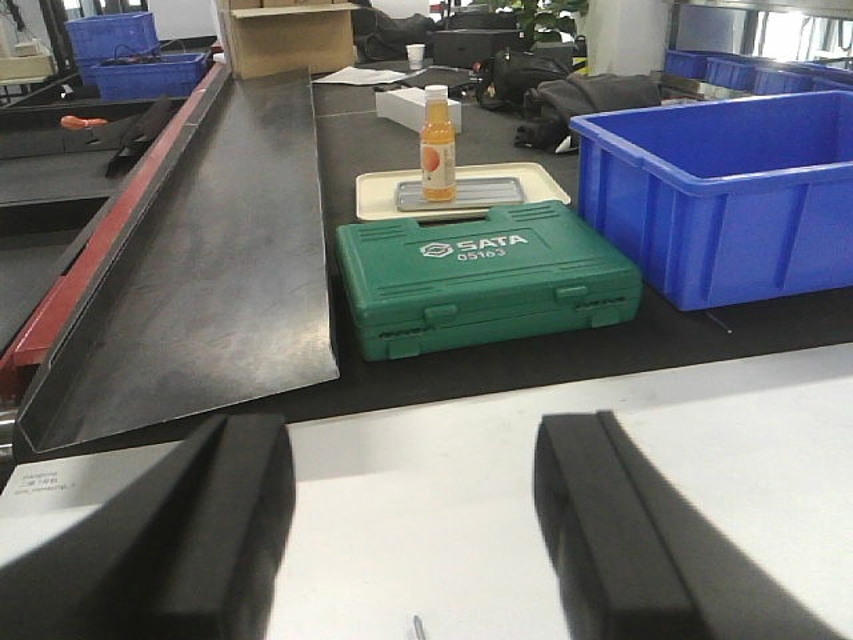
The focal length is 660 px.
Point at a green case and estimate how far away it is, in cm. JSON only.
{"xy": [487, 274], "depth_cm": 77.2}
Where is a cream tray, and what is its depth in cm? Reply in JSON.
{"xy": [540, 187], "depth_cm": 122.4}
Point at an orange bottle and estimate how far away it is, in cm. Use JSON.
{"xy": [436, 127], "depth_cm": 113.5}
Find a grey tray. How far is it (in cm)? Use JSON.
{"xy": [453, 196], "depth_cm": 118.6}
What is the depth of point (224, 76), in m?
2.400
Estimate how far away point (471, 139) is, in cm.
159.8
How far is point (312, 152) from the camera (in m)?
1.416
